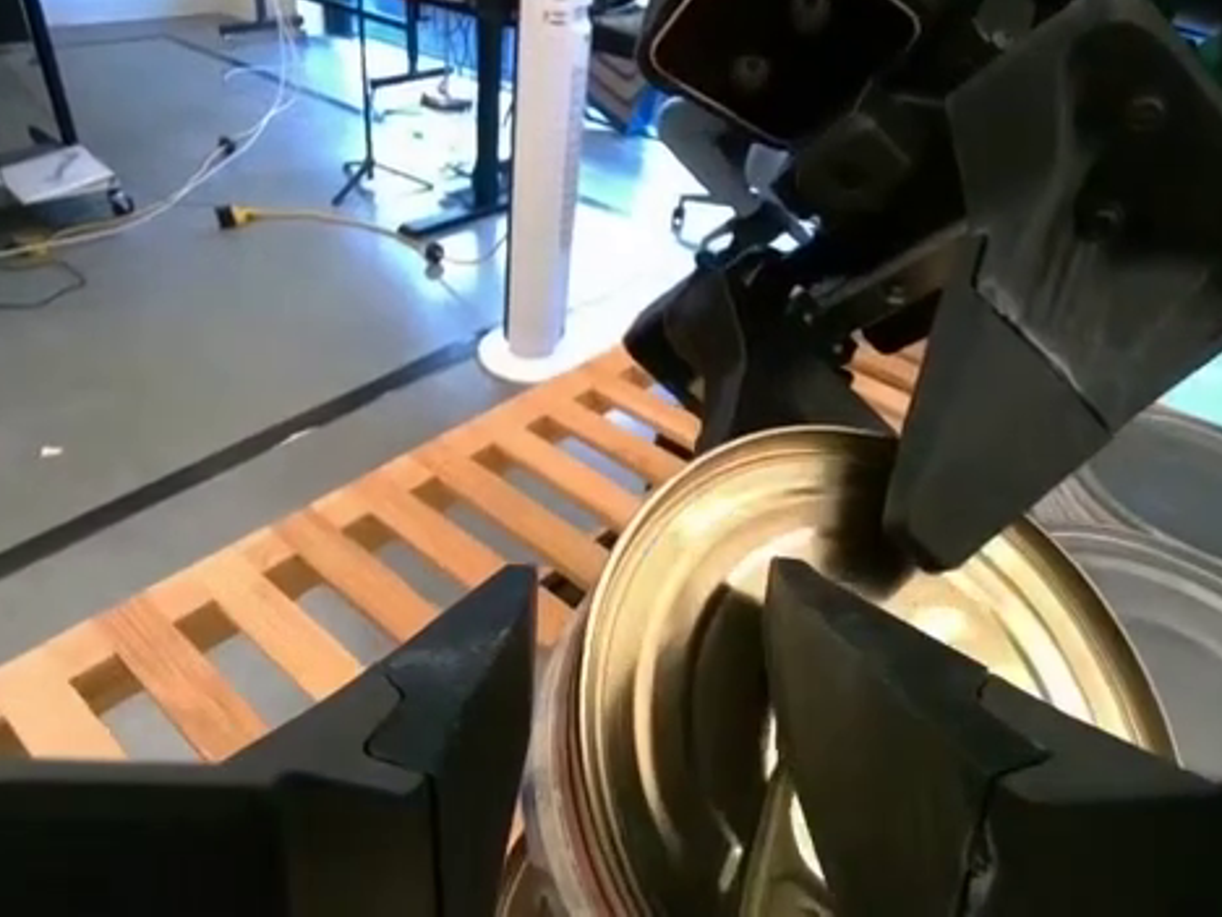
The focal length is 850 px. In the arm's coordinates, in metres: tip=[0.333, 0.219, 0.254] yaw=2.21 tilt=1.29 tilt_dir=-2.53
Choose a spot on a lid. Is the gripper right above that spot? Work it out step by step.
Lid: pixel (774, 497)
Where the gripper would land: (652, 614)
Offset right in the image ≈ 0.019 m
Offset up in the image ≈ 0.021 m
Image right, in the arm's axes = (cos(yaw), sin(yaw)) = (cos(2.21), sin(2.21)) = (-0.597, 0.803)
Image up, in the arm's axes = (-sin(yaw), cos(yaw)) = (-0.803, -0.597)
Move = offset right × image right + offset up × image up = 0.019 × (-0.597, 0.803) + 0.021 × (-0.803, -0.597) = (-0.028, 0.003) m
Goal = tip + move = (0.333, 0.219) + (-0.028, 0.003) = (0.305, 0.222) m
Distance to move = √((-0.028)² + 0.003²) = 0.028 m
Lined up (within 0.02 m)? 0.028 ≥ 0.02, so no
